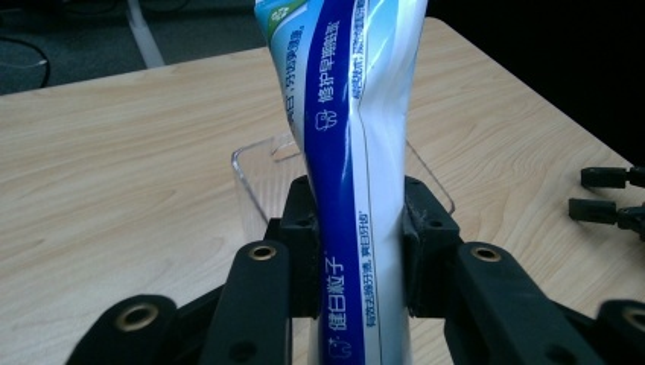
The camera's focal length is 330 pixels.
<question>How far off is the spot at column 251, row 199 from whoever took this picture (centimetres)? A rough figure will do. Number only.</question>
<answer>17</answer>
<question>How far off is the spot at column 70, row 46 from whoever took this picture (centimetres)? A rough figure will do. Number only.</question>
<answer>127</answer>
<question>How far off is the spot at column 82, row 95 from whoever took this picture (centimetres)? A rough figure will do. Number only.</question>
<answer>34</answer>
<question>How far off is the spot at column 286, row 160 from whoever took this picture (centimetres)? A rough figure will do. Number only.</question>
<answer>20</answer>
